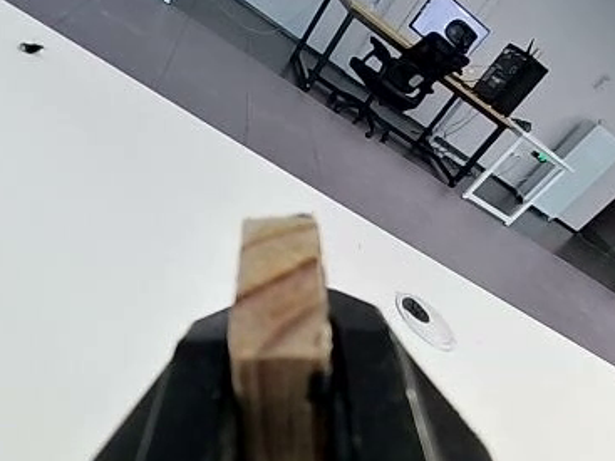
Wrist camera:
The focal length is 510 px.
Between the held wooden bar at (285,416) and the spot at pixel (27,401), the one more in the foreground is the held wooden bar at (285,416).
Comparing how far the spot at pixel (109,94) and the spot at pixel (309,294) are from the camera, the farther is the spot at pixel (109,94).
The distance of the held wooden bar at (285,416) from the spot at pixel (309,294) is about 1.7 centimetres.
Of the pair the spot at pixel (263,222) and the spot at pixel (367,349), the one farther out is the spot at pixel (263,222).
